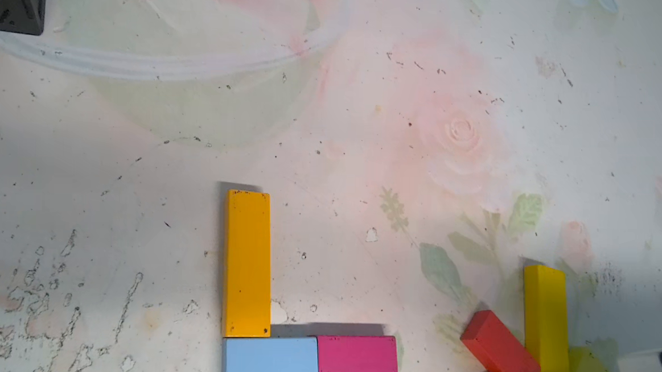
Find the short light blue block and give the pixel. 270,363
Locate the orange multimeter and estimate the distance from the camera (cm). not in this picture
please estimate depth for the short magenta block ~25.5 centimeters
open gripper how much for the long amber-yellow block near 245,261? ~2.9 centimeters
